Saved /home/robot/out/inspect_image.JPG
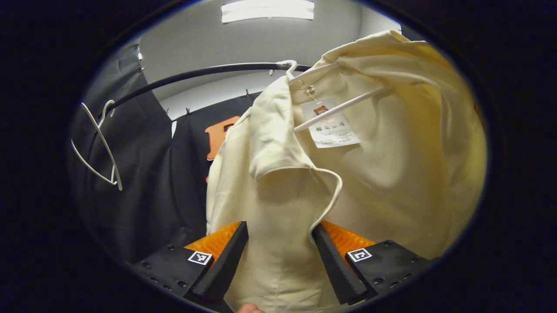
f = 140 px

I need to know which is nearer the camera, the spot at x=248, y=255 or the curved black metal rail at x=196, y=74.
spot at x=248, y=255

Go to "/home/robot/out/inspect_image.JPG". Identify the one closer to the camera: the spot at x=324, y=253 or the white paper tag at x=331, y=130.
spot at x=324, y=253

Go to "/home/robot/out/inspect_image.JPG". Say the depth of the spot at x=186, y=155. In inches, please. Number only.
33.1

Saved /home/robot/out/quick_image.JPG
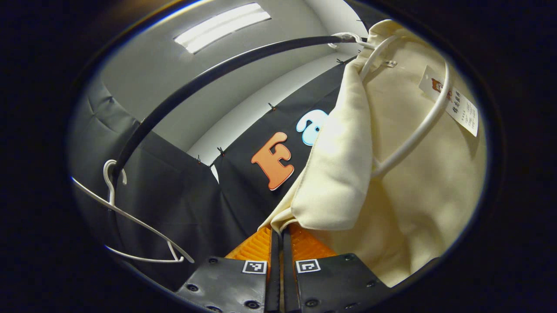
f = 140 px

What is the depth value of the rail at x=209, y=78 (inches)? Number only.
5.2

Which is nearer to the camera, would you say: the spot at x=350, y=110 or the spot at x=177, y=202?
spot at x=350, y=110

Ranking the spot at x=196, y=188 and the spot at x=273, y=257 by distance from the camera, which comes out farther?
spot at x=196, y=188

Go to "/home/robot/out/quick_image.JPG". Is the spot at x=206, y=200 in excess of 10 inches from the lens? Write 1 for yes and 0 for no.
1

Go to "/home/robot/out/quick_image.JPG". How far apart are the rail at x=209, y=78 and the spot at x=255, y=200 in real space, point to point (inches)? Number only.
30.2

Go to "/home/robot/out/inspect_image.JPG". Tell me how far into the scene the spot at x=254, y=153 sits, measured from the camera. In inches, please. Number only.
5.9

